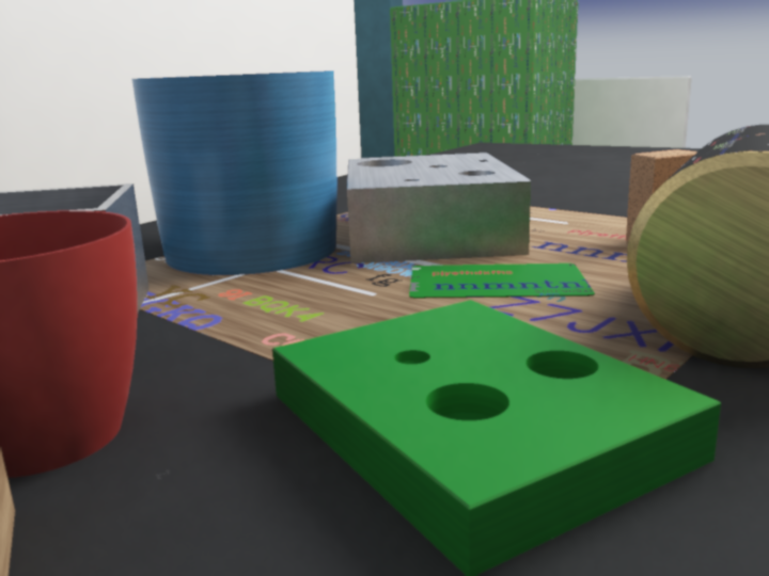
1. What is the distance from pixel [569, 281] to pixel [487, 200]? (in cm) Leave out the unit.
7
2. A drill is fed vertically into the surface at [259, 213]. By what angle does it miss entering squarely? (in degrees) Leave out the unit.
87
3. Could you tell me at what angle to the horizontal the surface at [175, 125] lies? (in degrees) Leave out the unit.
89
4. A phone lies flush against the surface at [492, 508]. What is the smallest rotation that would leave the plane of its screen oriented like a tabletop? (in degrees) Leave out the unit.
90
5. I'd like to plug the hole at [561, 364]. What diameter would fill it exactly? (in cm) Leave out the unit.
2
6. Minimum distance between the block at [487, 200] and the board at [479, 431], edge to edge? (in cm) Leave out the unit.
12
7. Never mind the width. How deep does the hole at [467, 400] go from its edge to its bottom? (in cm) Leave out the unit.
1
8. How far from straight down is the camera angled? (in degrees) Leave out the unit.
73
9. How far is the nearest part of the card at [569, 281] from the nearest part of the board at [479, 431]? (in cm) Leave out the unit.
5
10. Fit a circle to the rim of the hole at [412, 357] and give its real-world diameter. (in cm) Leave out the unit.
1
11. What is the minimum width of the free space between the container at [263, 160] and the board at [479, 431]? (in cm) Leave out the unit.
14
